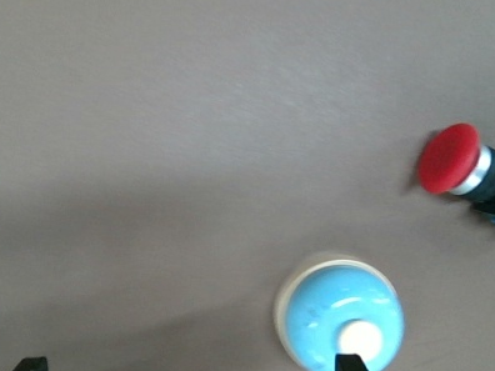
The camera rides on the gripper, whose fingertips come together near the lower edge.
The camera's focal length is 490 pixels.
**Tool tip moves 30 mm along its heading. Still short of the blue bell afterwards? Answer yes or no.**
yes

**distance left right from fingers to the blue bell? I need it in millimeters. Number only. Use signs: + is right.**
+65

